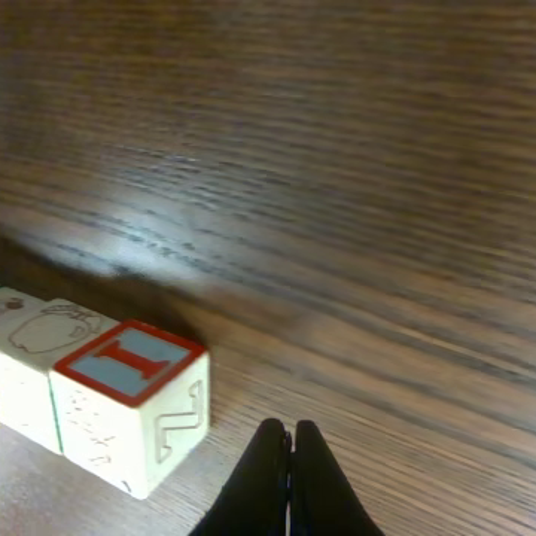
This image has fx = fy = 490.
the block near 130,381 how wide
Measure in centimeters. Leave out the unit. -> 4.5
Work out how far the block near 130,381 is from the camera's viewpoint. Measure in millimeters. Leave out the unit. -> 121
